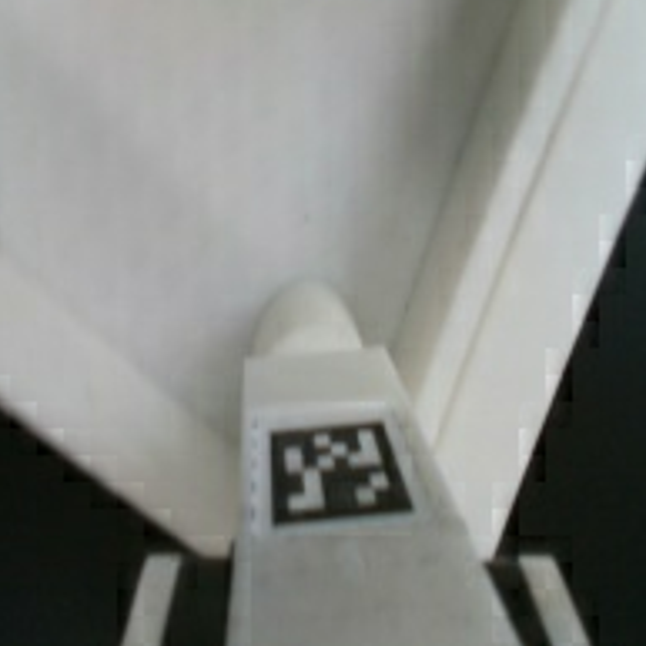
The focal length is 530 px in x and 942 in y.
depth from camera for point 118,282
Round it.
approximately 0.14 meters
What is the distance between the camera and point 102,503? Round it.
approximately 0.15 meters
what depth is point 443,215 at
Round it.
approximately 0.14 meters
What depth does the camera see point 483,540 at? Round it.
approximately 0.13 meters
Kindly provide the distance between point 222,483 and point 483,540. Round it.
approximately 0.07 meters
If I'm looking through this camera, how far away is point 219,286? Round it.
approximately 0.14 meters
